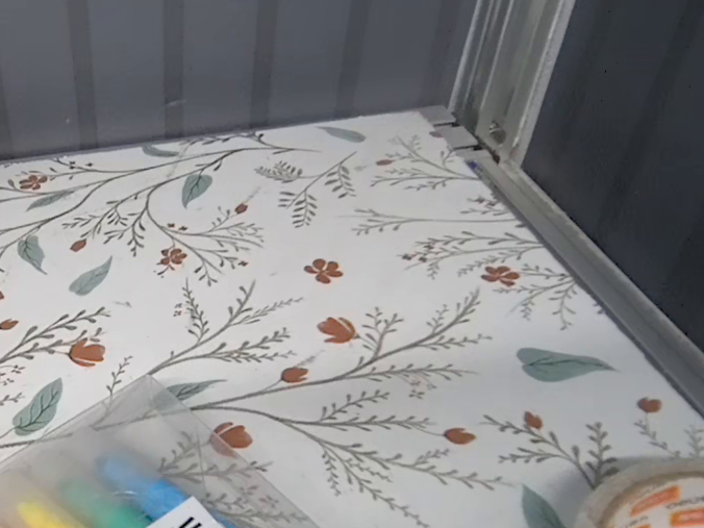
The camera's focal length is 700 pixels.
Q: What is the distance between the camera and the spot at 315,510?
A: roughly 23.7 centimetres
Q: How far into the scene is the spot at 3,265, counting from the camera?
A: roughly 31.9 centimetres
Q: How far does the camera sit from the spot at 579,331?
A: roughly 33.1 centimetres
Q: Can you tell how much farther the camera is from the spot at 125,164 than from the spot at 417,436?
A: roughly 13.3 centimetres
